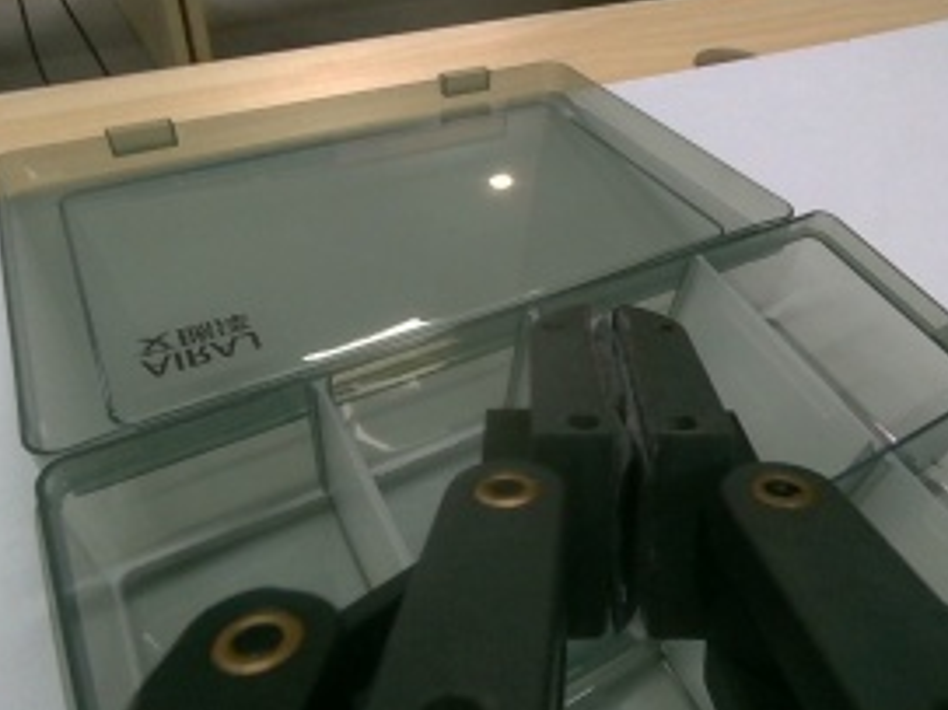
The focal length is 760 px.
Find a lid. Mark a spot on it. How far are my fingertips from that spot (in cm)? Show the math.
Where the fingertips would meet: at (593, 372), depth ≈ 11.4 cm
Lid: at (236, 246), depth ≈ 22.1 cm
Forward = object depth - fingertip depth = 22.1 - 11.4 = 10.7 cm
Right of the fingertips ≈ -9.5 cm
Down from the fingertips ≈ -3.0 cm
Straight-line distance = sqrt(forward^2 + right^2 + down^2) = sqrt(10.7^2 + (-9.5)^2 + (-3.0)^2) = 14.6 cm
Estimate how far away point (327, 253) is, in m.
0.224
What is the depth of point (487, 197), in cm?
25.2
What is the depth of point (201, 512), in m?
0.165
